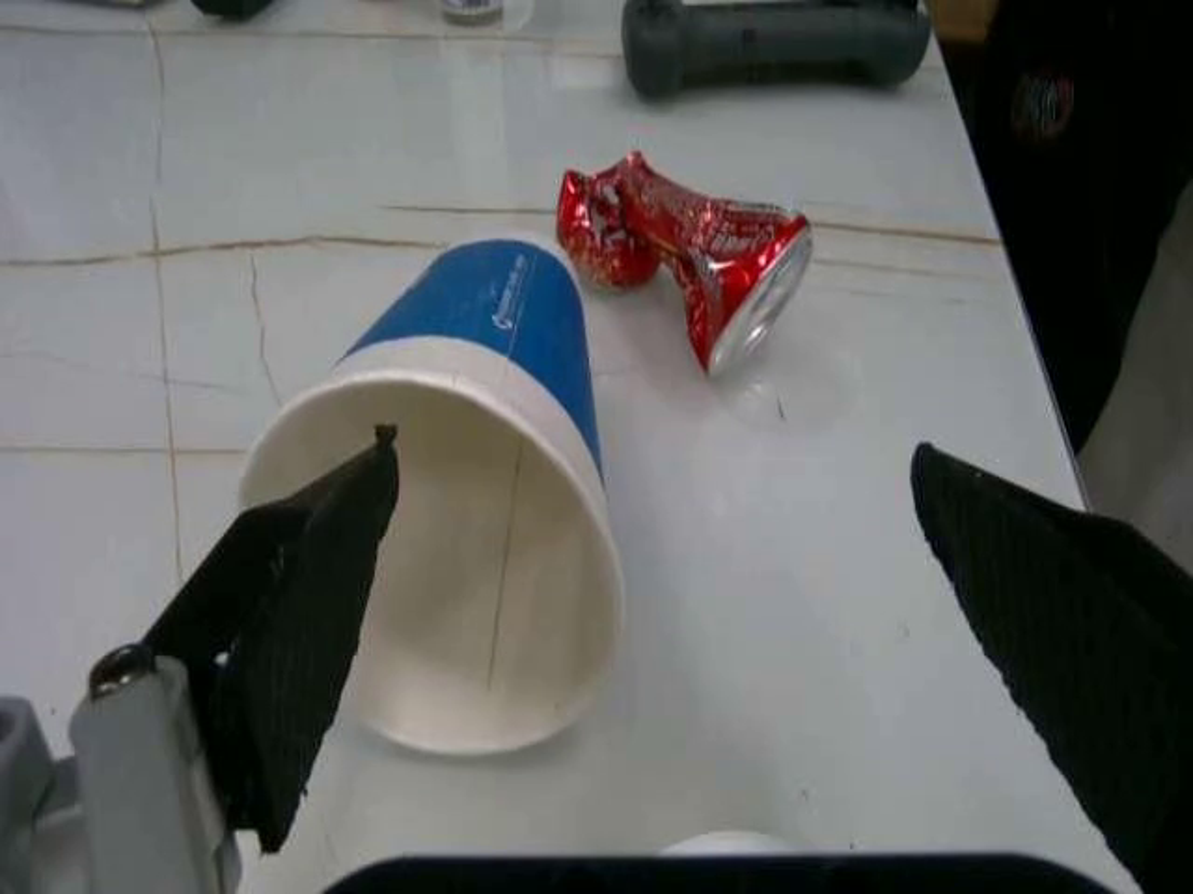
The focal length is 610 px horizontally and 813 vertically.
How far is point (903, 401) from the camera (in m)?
0.254
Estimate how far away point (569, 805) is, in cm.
16.3
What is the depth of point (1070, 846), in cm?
15.7
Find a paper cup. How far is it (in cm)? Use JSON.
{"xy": [491, 628], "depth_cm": 17.8}
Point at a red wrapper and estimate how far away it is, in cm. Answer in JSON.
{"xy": [735, 256], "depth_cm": 22.9}
